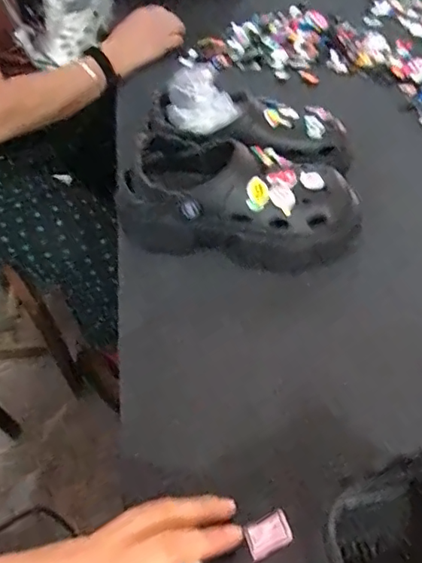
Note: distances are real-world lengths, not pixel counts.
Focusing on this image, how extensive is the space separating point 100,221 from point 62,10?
3.063 feet

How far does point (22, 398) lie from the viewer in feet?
4.16

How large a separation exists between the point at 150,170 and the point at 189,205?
6.2cm

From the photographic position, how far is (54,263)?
88.5 centimetres

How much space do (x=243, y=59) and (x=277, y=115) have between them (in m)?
0.30

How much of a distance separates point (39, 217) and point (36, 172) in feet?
0.24

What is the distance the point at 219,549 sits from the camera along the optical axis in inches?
12.52

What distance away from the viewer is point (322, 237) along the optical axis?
1.811 feet

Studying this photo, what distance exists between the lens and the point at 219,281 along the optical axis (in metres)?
0.58

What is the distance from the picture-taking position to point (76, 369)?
1246mm

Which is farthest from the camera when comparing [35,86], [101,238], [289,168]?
[101,238]

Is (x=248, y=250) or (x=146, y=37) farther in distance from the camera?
(x=146, y=37)

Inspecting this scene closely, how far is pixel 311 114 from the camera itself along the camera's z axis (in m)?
0.62

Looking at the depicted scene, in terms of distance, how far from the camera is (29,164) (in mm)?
876

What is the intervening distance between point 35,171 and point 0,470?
0.74 metres

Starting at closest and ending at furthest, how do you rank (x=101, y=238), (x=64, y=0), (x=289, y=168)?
(x=289, y=168) < (x=101, y=238) < (x=64, y=0)

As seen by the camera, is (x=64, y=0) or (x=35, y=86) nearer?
(x=35, y=86)

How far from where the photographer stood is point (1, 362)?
1.25 m

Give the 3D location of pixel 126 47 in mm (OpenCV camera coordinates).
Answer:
(-135, -374, 859)

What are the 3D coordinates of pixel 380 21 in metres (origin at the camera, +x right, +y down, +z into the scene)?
(0.303, -0.466, 0.965)

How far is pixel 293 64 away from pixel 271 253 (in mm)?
436

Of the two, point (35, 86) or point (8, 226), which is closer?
point (35, 86)

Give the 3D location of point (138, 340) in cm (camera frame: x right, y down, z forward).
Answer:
(-7.9, 6.5, 60.1)
